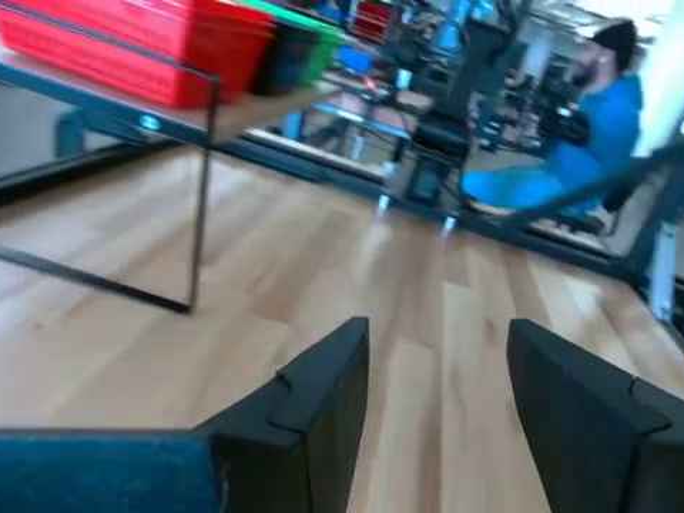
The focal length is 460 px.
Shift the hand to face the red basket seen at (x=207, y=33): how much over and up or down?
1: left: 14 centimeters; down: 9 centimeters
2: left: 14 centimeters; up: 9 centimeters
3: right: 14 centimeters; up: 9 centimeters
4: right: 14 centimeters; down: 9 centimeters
2: left: 14 centimeters; up: 9 centimeters
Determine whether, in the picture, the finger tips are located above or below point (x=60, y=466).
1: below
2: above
2: above
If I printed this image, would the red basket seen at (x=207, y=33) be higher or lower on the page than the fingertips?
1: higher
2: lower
1: higher
